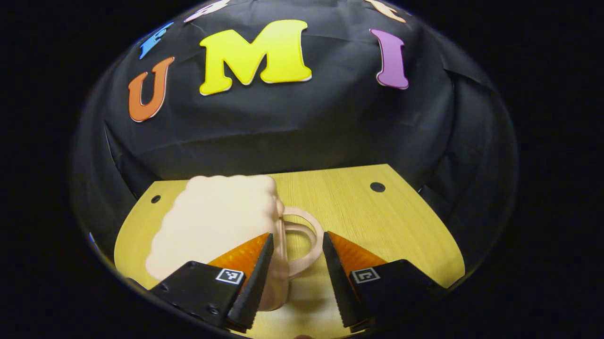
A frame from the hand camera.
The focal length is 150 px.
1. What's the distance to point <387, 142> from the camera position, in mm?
Close to 508 millimetres.
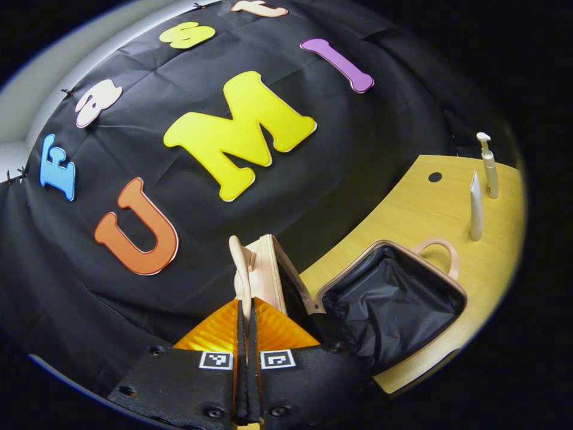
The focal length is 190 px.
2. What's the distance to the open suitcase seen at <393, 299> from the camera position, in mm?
Close to 315 millimetres.
